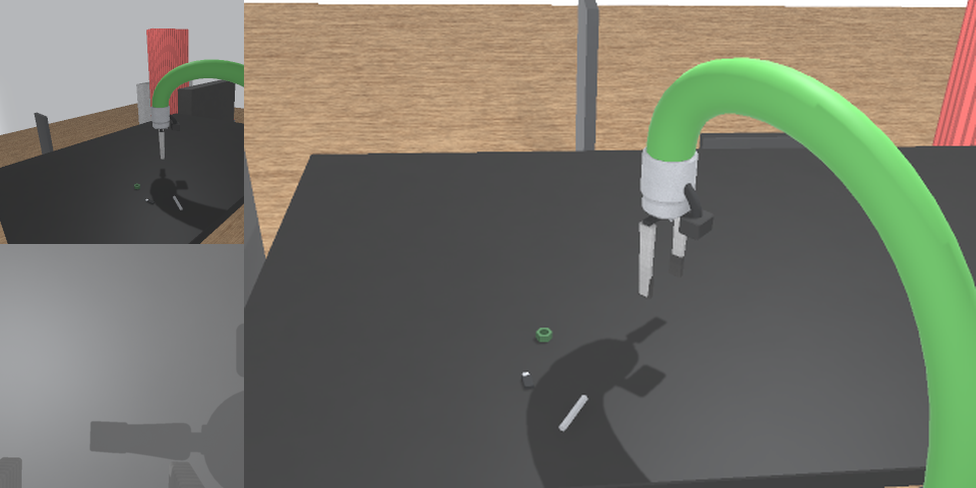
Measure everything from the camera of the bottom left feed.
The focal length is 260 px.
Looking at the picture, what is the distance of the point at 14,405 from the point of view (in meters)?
0.17

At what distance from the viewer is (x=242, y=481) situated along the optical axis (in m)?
0.17

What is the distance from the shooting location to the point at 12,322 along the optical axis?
6.72 inches

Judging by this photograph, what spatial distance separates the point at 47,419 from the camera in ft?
0.57

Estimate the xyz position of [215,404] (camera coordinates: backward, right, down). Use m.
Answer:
(-0.170, 0.062, 0.025)

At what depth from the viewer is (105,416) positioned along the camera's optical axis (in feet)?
0.56

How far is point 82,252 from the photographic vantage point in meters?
0.17

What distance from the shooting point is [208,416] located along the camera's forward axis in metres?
0.17

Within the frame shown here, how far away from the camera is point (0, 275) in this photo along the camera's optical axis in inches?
6.68

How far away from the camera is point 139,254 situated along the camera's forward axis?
168 mm

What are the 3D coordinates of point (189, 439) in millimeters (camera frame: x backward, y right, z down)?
(-171, 45, 49)
